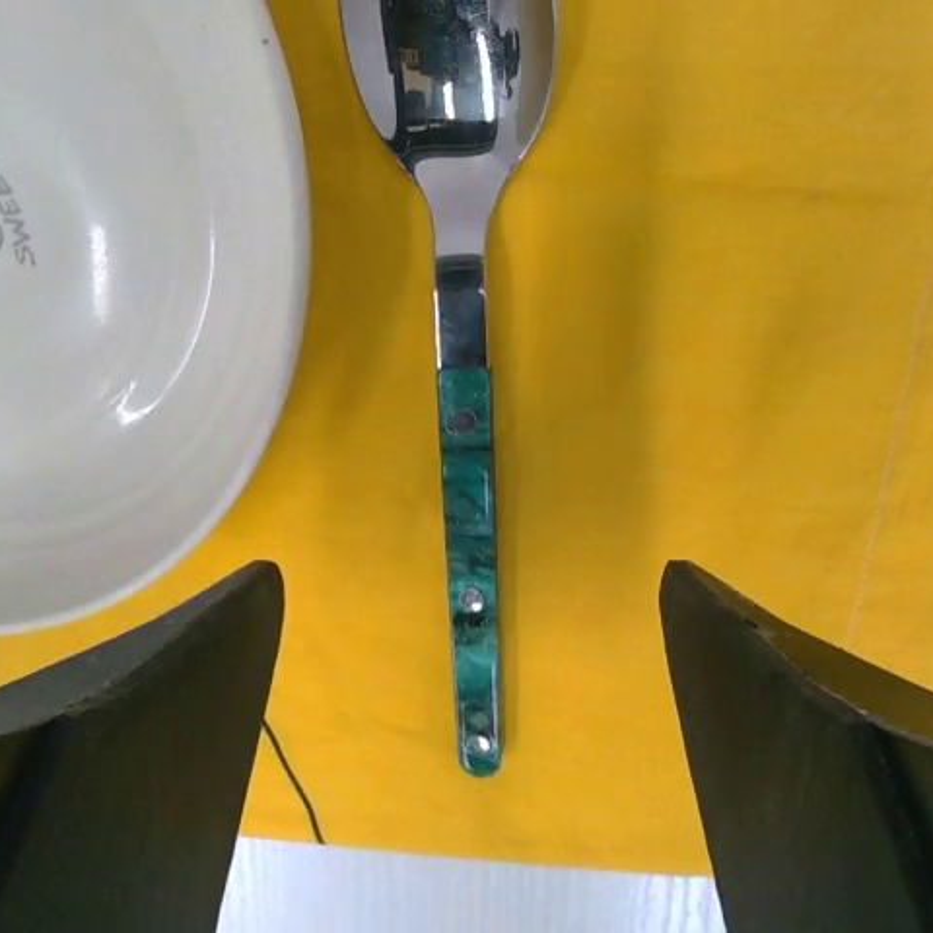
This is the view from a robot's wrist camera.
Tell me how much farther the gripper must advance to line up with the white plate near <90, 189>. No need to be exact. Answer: Roughly 77 mm ahead of the tips.
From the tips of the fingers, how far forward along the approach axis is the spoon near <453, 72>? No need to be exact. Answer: Estimated 70 mm.
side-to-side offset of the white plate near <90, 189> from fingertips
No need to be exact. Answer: 85 mm to the left to line up with the white plate near <90, 189>.
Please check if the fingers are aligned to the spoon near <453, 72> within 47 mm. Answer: No.
